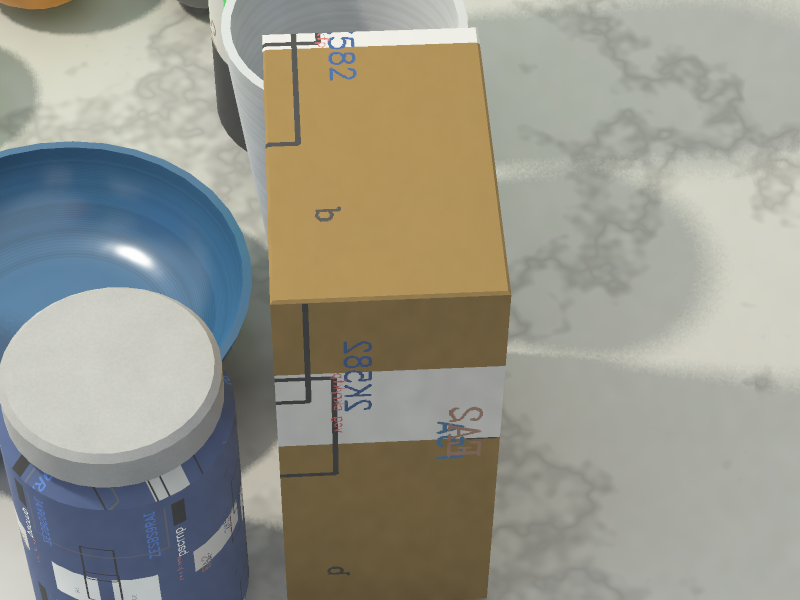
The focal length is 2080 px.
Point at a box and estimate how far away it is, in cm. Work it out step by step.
Pixel: (385, 311)
Edges: (271, 320), (509, 312)
Span in pixels = sqrt((509 - 271)^2 + (320 - 312)^2) = 238 px
True span: about 6.3 cm
Depth = focal length * true span / span in pixels = 2080 * 6.3 / 238 = 55.1 cm
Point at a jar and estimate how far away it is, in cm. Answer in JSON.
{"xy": [123, 451], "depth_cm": 55.9}
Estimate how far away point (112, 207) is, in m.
0.75
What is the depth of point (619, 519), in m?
0.68
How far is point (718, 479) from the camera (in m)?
0.69
